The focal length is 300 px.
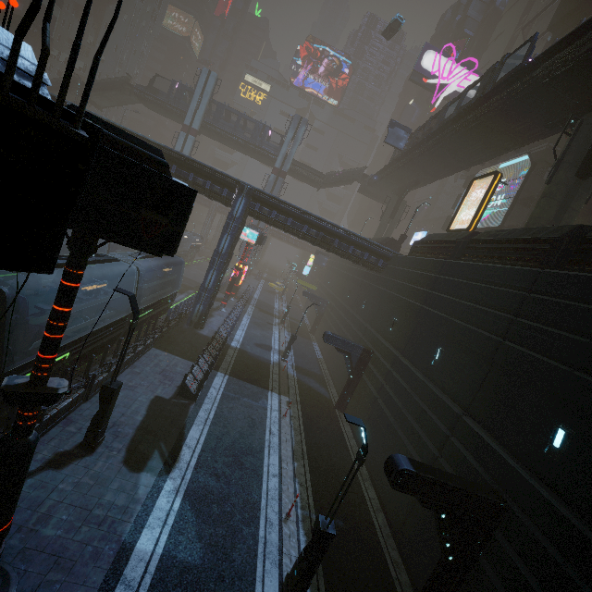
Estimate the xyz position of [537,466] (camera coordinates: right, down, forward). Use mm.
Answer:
(6767, 4775, 8281)

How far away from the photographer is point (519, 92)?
59.4 ft

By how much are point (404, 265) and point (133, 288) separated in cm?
1750

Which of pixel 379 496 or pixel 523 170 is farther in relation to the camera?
pixel 523 170

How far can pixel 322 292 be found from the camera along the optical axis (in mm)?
44500

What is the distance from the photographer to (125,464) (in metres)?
10.2

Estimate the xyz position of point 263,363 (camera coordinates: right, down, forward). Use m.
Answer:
(-2.59, 5.29, 23.33)

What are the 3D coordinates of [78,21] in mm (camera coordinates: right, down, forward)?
(-44087, -55507, 59906)

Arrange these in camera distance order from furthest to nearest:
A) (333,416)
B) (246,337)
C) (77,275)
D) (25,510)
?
(246,337) → (333,416) → (25,510) → (77,275)

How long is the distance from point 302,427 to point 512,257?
13515 mm

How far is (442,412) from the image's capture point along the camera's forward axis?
12.2 meters

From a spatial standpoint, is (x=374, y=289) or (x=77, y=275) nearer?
(x=77, y=275)

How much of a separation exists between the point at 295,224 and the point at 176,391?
47.5 feet

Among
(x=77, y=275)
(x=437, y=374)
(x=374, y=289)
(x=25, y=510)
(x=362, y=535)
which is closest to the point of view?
(x=77, y=275)

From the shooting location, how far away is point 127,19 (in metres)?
59.1

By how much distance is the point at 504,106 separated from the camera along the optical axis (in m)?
19.6

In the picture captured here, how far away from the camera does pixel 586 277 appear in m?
8.86

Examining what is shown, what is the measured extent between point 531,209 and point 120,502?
35659 millimetres

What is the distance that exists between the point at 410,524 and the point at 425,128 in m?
34.2

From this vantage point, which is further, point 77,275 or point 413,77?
point 413,77

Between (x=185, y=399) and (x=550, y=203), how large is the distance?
21.3 meters

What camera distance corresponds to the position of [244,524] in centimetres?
998

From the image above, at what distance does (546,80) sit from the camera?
16.5 meters
